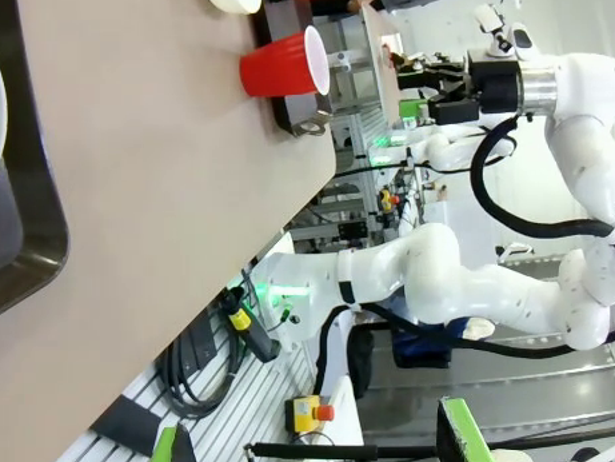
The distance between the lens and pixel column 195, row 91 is 22 inches.
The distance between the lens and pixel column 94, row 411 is 14 inches.
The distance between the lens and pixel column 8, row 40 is 10 inches.
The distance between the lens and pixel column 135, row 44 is 18 inches.
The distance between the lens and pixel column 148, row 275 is 18 inches.
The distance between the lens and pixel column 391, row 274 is 39 inches.
